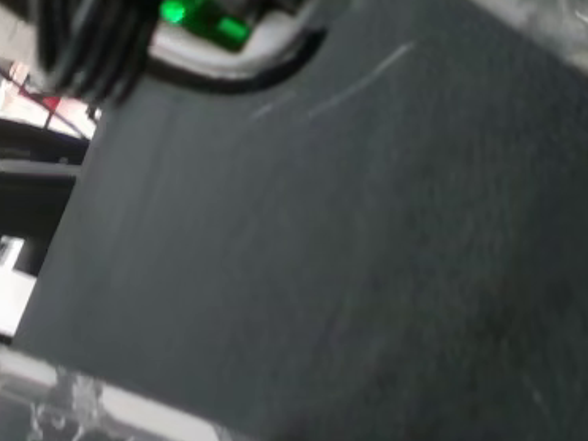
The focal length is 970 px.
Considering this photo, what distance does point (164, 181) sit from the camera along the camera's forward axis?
1.407ft

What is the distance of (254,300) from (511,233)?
108 mm

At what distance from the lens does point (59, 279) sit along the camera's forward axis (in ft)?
1.91

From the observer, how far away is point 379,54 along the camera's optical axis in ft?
0.81

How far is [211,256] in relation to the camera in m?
0.30

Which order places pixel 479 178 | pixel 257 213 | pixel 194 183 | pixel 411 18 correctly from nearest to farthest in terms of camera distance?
pixel 479 178, pixel 411 18, pixel 257 213, pixel 194 183

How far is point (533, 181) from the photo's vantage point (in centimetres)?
15.4

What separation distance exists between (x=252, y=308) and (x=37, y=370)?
10.2 cm

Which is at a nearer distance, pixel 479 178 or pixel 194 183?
pixel 479 178

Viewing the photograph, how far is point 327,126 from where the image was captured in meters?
0.26

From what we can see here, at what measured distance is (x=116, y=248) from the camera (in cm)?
46.0

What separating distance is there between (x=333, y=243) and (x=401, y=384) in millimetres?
61

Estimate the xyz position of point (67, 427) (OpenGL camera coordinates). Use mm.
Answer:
(-34, -31, -144)

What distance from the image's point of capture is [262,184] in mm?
290

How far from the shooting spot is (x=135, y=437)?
0.15 meters

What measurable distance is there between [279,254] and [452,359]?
0.330ft

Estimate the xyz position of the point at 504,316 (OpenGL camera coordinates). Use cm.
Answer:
(3.2, -1.4, -14.4)

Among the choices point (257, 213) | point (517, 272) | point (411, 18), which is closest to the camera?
point (517, 272)

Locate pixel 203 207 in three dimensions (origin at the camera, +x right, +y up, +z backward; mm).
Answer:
(-32, 5, -343)

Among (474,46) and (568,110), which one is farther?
(474,46)

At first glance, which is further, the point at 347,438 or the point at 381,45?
the point at 381,45

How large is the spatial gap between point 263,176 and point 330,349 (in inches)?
4.23

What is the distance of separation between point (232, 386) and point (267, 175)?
0.08 meters
